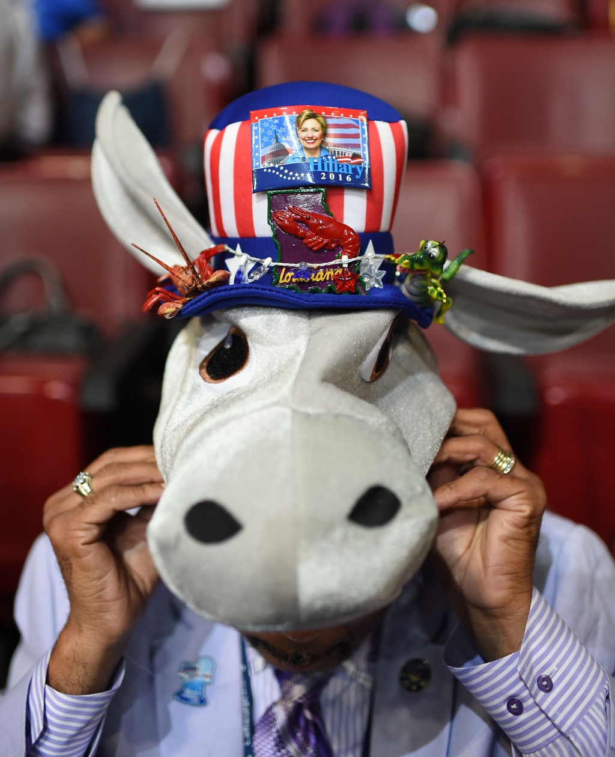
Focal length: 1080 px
Q1. What distance separates the patriotic top hat at (x=304, y=200) from the red crawfish figurine at (x=184, y=277)?
A1. 0.126 meters

Q2. how far the striped hat crown at (x=340, y=201) from the blue enamel pin at (x=195, y=681)
A2. 0.504 meters

Q3. Give the 3D distance separating pixel (x=546, y=303) and the green alligator figurine at (x=429, y=275).
A3. 0.120 meters

Q4. Please report the distance between the lens and the red crawfish figurine at (x=184, y=277).
A4. 0.907 meters

